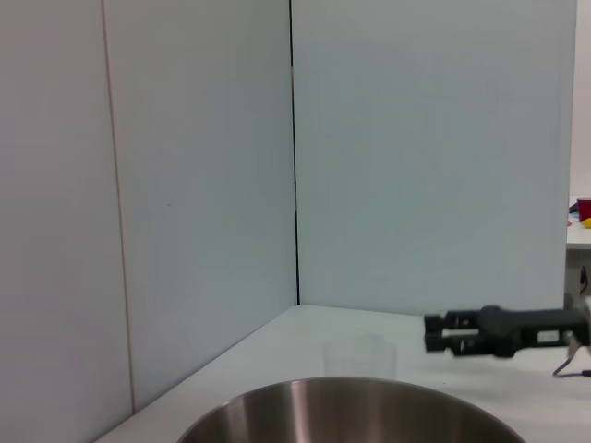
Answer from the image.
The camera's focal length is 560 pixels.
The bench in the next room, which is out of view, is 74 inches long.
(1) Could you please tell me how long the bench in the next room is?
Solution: 74 inches.
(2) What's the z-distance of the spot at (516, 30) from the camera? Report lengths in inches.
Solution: ~29.9 inches
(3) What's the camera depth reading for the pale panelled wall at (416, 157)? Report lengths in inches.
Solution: ~33.1 inches
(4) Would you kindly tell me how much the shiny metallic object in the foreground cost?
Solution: The photo can't tell me that.
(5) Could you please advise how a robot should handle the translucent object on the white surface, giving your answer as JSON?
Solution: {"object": "translucent cup-like object", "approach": "move in slowly, as its edges are hard to see", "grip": "hold gently by the sides", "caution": "keep it upright in case it holds something"}
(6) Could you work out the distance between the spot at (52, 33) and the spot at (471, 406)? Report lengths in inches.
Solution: ~17.6 inches
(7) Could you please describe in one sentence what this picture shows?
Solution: A white work surface enclosed by pale panels holds a translucent, cup-like object, with a shiny rounded metallic object in the foreground and a blurry black device reaching in from the right.
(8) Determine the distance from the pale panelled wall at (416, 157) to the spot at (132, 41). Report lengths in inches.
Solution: ~17.6 inches
